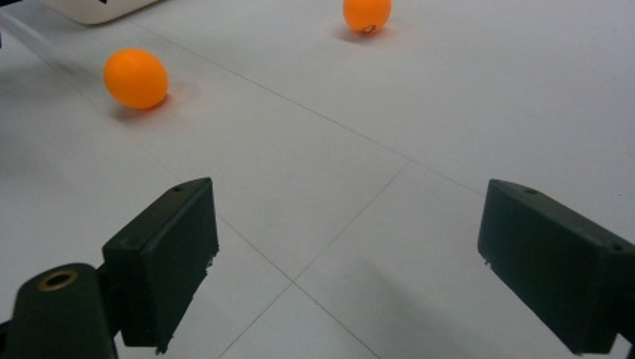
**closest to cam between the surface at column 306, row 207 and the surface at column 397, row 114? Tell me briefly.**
The surface at column 306, row 207, I think.

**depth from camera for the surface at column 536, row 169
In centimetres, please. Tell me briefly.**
Around 16.9cm.

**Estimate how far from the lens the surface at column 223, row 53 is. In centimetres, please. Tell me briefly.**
Approximately 28.3cm.

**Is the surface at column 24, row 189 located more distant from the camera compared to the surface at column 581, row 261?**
yes

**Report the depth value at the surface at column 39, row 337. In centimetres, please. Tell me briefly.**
4.8cm or so.

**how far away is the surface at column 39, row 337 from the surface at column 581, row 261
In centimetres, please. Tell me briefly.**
Roughly 9.5cm in a straight line.

